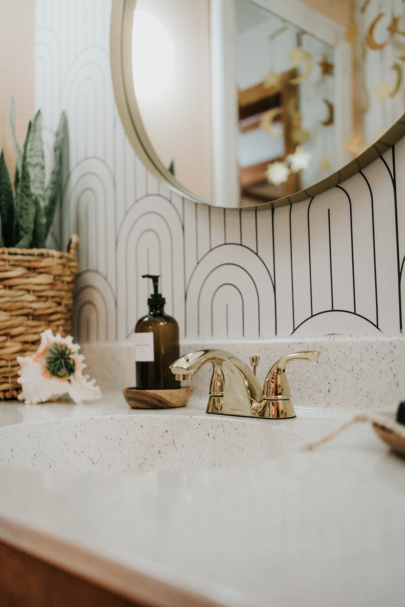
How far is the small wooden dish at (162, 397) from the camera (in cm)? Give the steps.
Endpoints: (123, 397), (191, 396)
Real span ≈ 11.0 cm
Apparent span = √((191 - 123)² + (397 - 396)²) = 68 px
Focal length ≈ 470 px
Distance from the camera = focal length × real span / apparent span = 470 × 11.0 / 68 = 76.0 cm
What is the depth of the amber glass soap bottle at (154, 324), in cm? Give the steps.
Endpoints: (155, 275), (157, 389)
Real span ≈ 19.4 cm
Apparent span = √((157 - 155)² + (389 - 275)²) = 114 px
Distance from the camera = focal length × real span / apparent span = 470 × 19.4 / 114 = 80.0 cm
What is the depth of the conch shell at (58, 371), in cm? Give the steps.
Endpoints: (17, 396), (101, 396)
Real span ≈ 15.5 cm
Apparent span = 101 - 17 = 84 px
Distance from the camera = focal length × real span / apparent span = 470 × 15.5 / 84 = 86.7 cm
